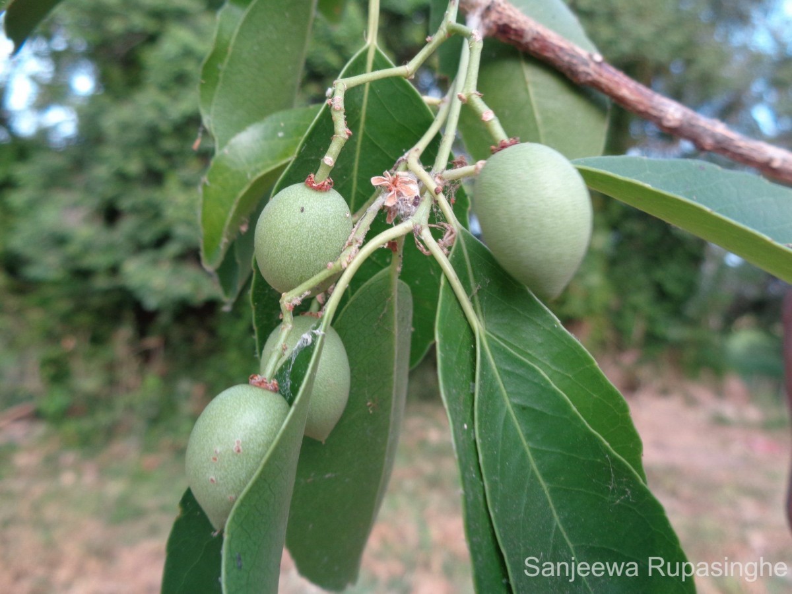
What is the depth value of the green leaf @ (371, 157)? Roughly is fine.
about 6 inches
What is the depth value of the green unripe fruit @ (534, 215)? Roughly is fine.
about 5 inches
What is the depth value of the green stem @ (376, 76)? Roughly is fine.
about 6 inches
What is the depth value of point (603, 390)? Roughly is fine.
about 6 inches
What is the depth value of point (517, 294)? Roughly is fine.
about 6 inches
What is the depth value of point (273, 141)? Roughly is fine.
about 7 inches
